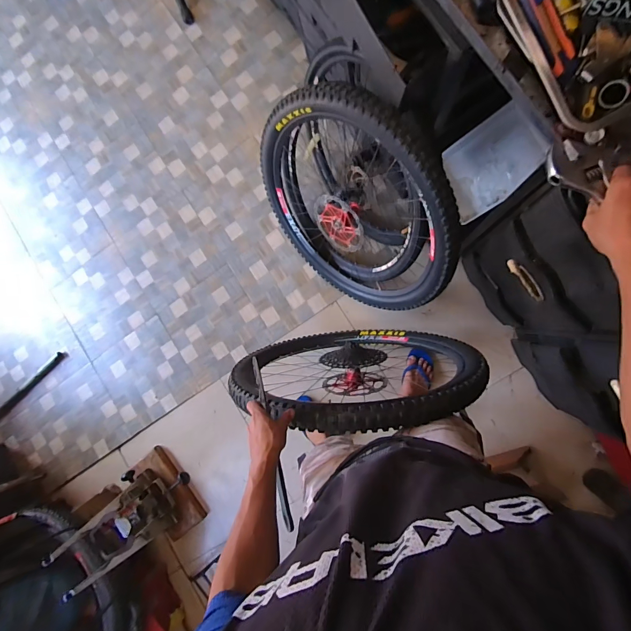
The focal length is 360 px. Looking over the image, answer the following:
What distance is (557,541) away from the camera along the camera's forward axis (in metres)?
0.24

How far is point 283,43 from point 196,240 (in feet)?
3.00

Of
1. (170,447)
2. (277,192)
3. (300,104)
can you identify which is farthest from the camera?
(170,447)

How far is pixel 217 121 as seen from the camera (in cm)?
154.6

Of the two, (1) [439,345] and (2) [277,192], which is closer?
(1) [439,345]

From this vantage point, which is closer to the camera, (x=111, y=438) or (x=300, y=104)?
(x=300, y=104)

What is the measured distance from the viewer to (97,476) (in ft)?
5.31

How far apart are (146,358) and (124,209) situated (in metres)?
0.68

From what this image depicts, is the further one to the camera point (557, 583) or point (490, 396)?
point (490, 396)

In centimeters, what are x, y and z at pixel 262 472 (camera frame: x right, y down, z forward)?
(-8.9, 26.2, 59.6)

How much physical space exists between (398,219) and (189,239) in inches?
35.50

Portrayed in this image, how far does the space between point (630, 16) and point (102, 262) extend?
1.82 m

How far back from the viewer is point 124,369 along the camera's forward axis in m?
1.60

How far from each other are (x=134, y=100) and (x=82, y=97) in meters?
0.27

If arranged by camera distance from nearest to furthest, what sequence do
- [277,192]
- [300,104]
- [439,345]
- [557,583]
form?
[557,583] → [300,104] → [439,345] → [277,192]

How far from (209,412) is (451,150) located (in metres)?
1.39

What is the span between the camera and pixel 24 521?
125.9 cm

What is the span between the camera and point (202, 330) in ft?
5.05

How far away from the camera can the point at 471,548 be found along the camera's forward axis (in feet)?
0.81

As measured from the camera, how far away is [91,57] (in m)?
1.70

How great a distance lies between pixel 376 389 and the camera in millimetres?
1026

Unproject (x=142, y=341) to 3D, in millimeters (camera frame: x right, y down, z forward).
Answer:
(-768, 115, 1582)

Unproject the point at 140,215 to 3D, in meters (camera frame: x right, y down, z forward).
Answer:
(-0.780, -0.446, 1.593)
